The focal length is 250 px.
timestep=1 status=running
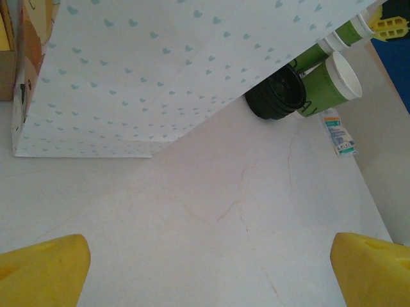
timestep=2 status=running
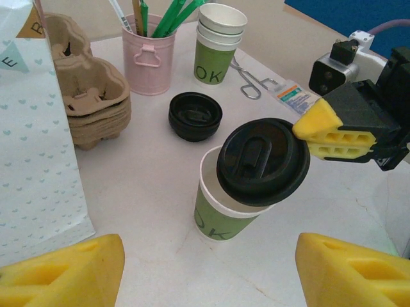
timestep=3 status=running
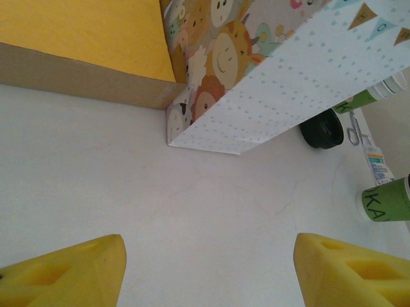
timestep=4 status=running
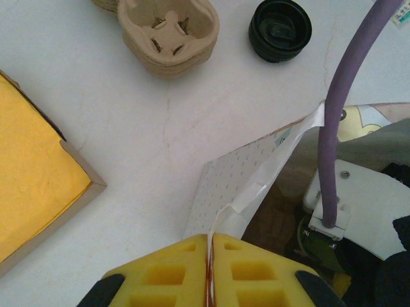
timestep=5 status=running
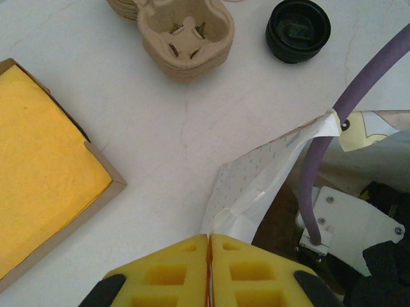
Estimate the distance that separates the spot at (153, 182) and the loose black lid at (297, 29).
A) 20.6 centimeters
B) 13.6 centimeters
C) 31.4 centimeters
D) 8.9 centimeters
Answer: C)
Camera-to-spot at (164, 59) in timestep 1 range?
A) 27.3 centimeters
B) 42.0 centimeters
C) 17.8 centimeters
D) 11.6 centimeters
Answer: D)
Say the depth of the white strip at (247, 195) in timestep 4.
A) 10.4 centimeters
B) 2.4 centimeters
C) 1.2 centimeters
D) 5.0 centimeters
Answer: A)
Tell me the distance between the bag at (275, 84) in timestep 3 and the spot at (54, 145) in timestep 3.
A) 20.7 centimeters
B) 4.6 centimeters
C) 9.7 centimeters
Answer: A)
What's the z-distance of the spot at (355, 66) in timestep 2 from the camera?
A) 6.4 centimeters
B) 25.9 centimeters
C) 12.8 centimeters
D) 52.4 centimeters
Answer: B)
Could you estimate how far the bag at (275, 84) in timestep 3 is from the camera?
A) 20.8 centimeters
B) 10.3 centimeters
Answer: A)
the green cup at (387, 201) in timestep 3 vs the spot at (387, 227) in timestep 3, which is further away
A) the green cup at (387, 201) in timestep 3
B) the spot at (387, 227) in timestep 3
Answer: B)
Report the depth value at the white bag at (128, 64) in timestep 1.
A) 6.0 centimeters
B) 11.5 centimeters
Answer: B)
